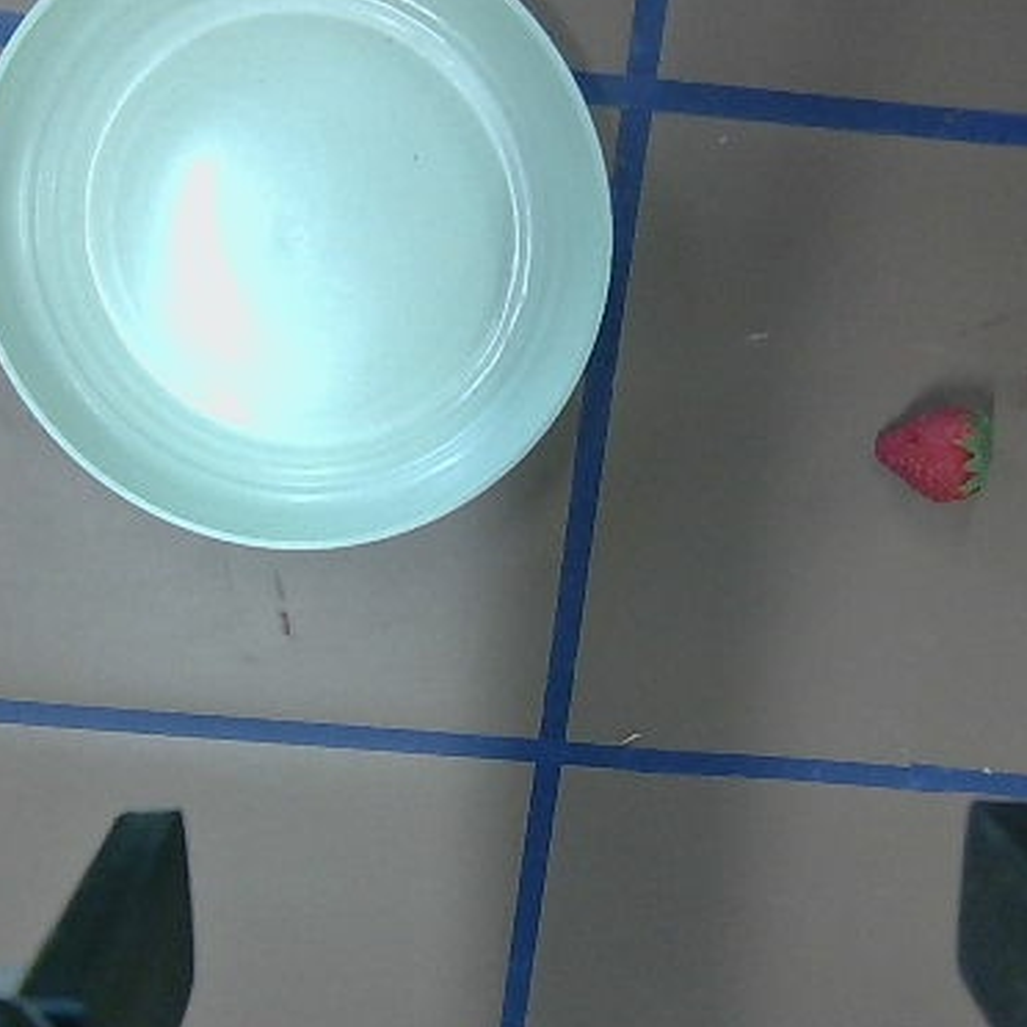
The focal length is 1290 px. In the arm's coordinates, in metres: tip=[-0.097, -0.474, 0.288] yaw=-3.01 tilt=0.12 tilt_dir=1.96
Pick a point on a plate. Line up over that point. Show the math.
Plate: pixel (288, 208)
Going straight down, the gripper lands at: (506, 370)
Gap right in the image ≈ -0.068 m
Gap up in the image ≈ 0.053 m
Image right, in the arm's axes = (cos(yaw), sin(yaw)) = (cos(-3.01), sin(-3.01)) = (-0.991, -0.131)
Image up, in the arm's axes = (-sin(yaw), cos(yaw)) = (0.131, -0.991)
Move = gap right · image right + gap up · image up = -0.068 · (-0.991, -0.131) + 0.053 · (0.131, -0.991) = (0.074, -0.044) m
Goal = tip + move = (-0.097, -0.474) + (0.074, -0.044) = (-0.023, -0.518) m
Distance to move = √(0.074² + (-0.044)²) = 0.086 m
Already lined up (within 0.02 m)? 0.086 ≥ 0.02, so no
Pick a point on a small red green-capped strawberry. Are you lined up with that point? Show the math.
Small red green-capped strawberry: pixel (940, 448)
Going straight down, the gripper lands at: (506, 370)
Gap right in the image ≈ 0.142 m
Gap up in the image ≈ -0.028 m
Image right, in the arm's axes = (cos(yaw), sin(yaw)) = (cos(-3.01), sin(-3.01)) = (-0.991, -0.131)
Image up, in the arm's axes = (-sin(yaw), cos(yaw)) = (0.131, -0.991)
Move = gap right · image right + gap up · image up = 0.142 · (-0.991, -0.131) + (-0.028) · (0.131, -0.991) = (-0.144, 0.009) m
Goal = tip + move = (-0.097, -0.474) + (-0.144, 0.009) = (-0.241, -0.465) m
Distance to move = √((-0.144)² + 0.009²) = 0.144 m
Lined up (within 0.02 m)? 0.144 ≥ 0.02, so no
